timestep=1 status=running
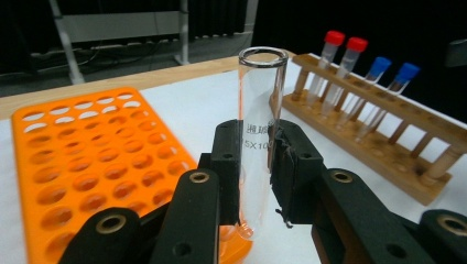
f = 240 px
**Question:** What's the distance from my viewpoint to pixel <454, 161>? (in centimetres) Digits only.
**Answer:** 25.0

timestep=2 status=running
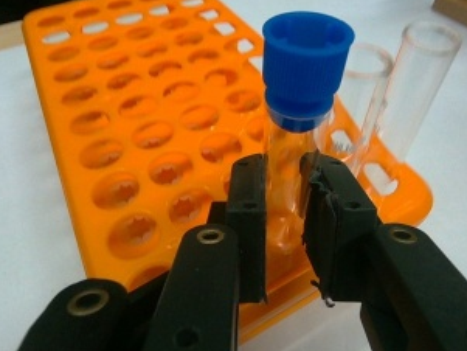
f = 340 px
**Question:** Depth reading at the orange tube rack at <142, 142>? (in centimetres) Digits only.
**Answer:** 15.2

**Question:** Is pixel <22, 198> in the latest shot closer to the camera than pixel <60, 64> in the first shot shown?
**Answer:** Yes.

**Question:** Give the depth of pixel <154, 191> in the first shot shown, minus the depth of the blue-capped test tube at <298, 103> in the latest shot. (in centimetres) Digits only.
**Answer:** 13.0

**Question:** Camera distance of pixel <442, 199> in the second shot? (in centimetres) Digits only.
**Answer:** 17.6

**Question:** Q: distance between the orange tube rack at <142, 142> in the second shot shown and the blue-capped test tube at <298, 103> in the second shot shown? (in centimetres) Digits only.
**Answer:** 10.9

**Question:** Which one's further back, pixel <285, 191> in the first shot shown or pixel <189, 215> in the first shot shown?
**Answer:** pixel <285, 191> in the first shot shown

